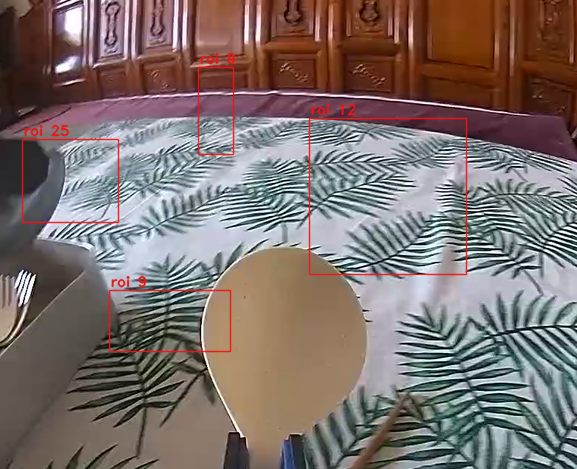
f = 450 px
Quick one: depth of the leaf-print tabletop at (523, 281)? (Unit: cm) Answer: 30.9
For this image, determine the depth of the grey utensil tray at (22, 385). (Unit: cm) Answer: 21.7
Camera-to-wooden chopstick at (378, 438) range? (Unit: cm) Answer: 20.7
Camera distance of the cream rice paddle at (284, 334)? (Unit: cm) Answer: 13.9
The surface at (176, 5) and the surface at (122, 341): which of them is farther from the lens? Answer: surface at (176, 5)
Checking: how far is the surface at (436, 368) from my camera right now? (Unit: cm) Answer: 24.7
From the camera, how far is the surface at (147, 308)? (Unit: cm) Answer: 31.2
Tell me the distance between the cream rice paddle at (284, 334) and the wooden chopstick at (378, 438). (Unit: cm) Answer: 10.7
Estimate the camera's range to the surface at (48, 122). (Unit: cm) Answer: 140.6
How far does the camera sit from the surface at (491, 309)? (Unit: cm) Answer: 28.6
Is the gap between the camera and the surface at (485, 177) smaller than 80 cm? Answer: yep
